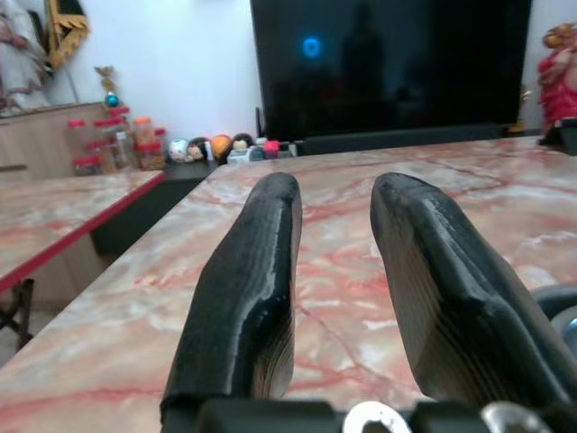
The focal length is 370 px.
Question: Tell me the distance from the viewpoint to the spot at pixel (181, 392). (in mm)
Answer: 66 millimeters

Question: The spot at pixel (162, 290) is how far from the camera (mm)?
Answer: 400 millimeters

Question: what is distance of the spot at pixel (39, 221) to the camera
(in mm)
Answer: 714 millimeters

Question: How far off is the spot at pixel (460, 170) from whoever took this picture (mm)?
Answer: 671 millimeters

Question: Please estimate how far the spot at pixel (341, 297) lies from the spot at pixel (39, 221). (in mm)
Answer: 657 millimeters

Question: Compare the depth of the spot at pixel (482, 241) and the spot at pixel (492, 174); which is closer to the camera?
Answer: The spot at pixel (482, 241)

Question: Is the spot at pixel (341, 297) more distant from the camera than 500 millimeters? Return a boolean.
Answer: False

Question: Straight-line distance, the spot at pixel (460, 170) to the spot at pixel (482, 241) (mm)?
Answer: 671 millimeters

